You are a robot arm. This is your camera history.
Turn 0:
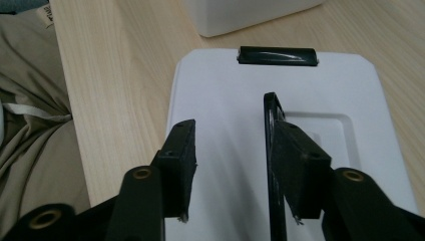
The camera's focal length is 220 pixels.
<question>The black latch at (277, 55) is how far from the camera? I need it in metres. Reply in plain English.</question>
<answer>From the viewpoint of this photo, the black latch at (277, 55) is 0.186m away.</answer>
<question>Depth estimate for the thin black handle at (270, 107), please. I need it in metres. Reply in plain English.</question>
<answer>The estimated depth of the thin black handle at (270, 107) from the camera is 0.118m.</answer>
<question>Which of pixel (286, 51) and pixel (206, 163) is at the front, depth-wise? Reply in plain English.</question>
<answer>Depth-wise, of pixel (286, 51) and pixel (206, 163), the nearer is pixel (206, 163).</answer>
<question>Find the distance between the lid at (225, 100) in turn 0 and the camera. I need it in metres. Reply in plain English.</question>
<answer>The lid at (225, 100) in turn 0 has a depth from the camera of 0.175m.</answer>
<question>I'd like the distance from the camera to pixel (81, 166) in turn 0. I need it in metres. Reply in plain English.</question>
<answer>The camera is separated from pixel (81, 166) in turn 0 by 0.277m.</answer>
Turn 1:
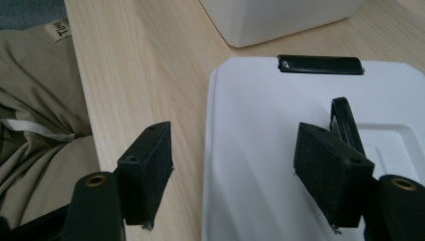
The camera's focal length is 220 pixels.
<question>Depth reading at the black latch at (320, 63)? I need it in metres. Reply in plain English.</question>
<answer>The z-distance from the camera to the black latch at (320, 63) is 0.173m.</answer>
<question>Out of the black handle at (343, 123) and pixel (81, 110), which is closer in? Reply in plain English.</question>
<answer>Depth-wise, of the black handle at (343, 123) and pixel (81, 110), the nearer is the black handle at (343, 123).</answer>
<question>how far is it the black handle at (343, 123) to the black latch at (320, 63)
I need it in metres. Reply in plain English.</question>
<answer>The distance separating the black handle at (343, 123) and the black latch at (320, 63) is roughly 0.082m.</answer>
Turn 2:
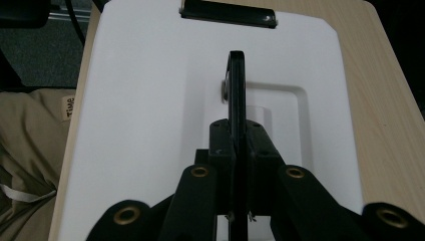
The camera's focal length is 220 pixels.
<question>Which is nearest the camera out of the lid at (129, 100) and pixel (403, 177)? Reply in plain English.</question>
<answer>Out of the lid at (129, 100) and pixel (403, 177), closest to the camera is the lid at (129, 100).</answer>
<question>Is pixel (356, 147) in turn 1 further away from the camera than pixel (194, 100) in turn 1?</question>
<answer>no</answer>
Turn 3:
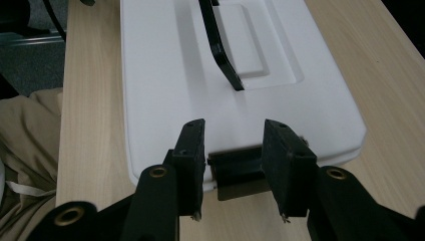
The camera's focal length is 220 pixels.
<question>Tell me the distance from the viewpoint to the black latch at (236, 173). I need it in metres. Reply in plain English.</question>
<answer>In this image, the depth of the black latch at (236, 173) is roughly 0.143m.</answer>
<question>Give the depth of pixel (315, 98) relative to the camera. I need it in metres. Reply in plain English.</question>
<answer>The scene depth at pixel (315, 98) is 0.166m.</answer>
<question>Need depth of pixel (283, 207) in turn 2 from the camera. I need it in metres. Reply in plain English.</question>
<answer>Seen from the camera, pixel (283, 207) in turn 2 lies at a depth of 0.068m.</answer>
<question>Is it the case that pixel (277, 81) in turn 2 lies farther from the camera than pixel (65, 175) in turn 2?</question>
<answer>no</answer>
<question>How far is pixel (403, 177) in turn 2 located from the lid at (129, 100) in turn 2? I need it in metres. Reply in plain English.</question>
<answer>From pixel (403, 177) in turn 2 to the lid at (129, 100) in turn 2 it is 0.428m.</answer>
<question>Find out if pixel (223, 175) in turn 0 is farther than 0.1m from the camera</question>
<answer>yes</answer>
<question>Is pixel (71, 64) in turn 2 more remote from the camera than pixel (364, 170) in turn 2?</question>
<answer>yes</answer>
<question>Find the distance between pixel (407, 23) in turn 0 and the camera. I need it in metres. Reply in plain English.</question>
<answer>Along the camera's viewing axis, pixel (407, 23) in turn 0 is 0.241m out.</answer>
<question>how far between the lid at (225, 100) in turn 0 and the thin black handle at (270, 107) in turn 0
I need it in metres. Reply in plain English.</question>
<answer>The direct distance between the lid at (225, 100) in turn 0 and the thin black handle at (270, 107) in turn 0 works out to 0.062m.</answer>
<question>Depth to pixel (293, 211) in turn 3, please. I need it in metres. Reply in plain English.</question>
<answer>The scene depth at pixel (293, 211) in turn 3 is 0.078m.</answer>
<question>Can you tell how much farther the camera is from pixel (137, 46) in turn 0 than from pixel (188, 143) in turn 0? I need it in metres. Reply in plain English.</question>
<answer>How much farther pixel (137, 46) in turn 0 is than pixel (188, 143) in turn 0 from the camera: 0.139m.</answer>
